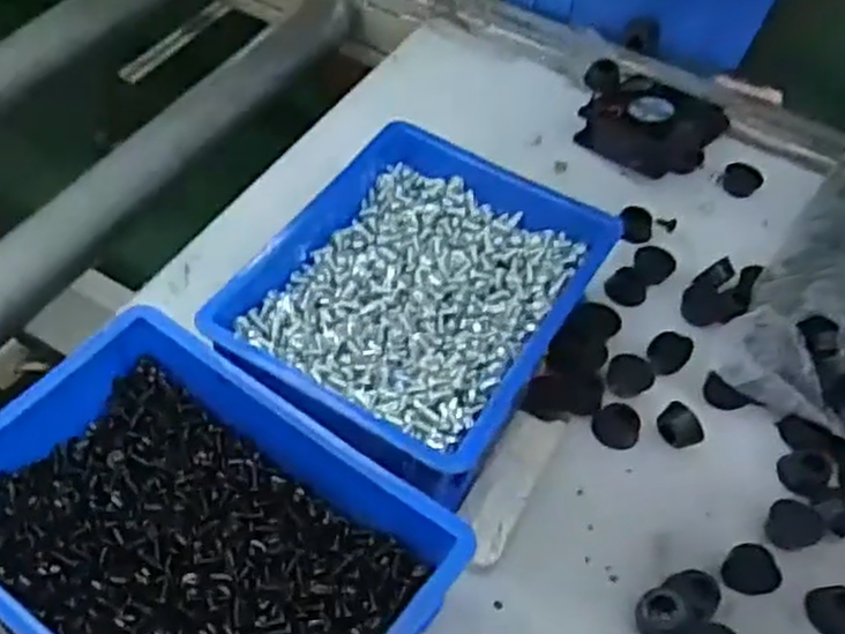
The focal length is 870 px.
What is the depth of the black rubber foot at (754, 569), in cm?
41.2
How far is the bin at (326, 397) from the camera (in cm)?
46.4
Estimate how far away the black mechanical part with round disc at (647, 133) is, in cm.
58.7
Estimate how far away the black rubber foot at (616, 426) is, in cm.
45.7
